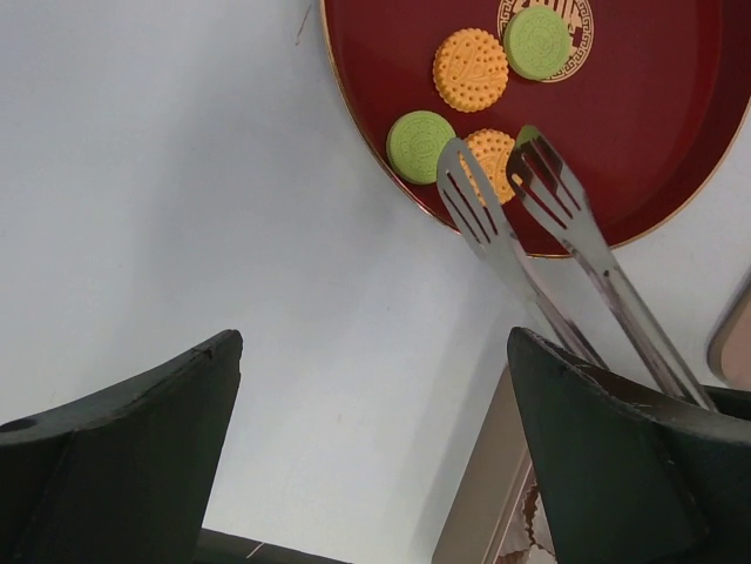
How should the green cookie near (x=535, y=35) be displaced, using the camera's left/right, up/down and forward/back directions, so that it sits where the red plate near (x=645, y=112) is? Answer: right: 3.5 inches, down: 1.4 inches and forward: 1.2 inches
Toward the red plate near (x=645, y=112): must the orange cookie near (x=471, y=65) shift left or right in the frame? Answer: right
